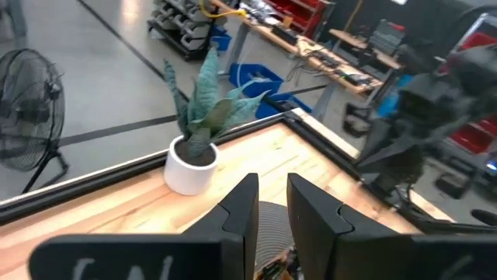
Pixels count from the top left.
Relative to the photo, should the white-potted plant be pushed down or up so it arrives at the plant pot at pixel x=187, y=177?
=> down
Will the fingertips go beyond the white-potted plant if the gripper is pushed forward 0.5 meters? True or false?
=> True.
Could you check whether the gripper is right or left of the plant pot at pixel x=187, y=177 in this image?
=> right
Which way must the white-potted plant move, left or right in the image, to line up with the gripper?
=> right
